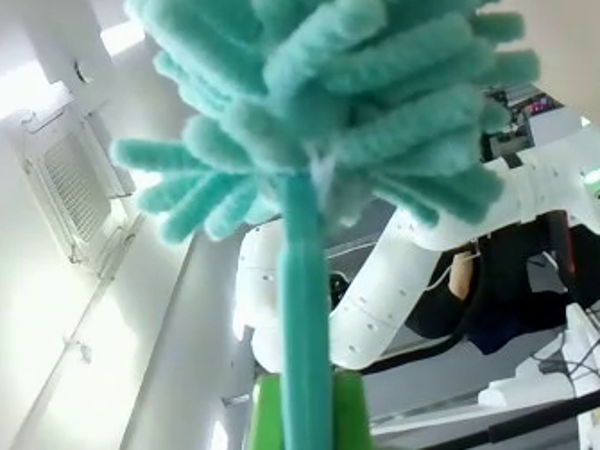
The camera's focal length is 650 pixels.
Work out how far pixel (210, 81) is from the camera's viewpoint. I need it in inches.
Approximately 5.1 in.
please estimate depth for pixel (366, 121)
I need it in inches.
Approximately 5.1 in.
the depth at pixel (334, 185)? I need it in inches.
Approximately 5.0 in.
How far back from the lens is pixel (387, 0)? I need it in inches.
Approximately 4.8 in.
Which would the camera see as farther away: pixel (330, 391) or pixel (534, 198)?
Pixel (534, 198).
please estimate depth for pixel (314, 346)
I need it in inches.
Approximately 4.6 in.
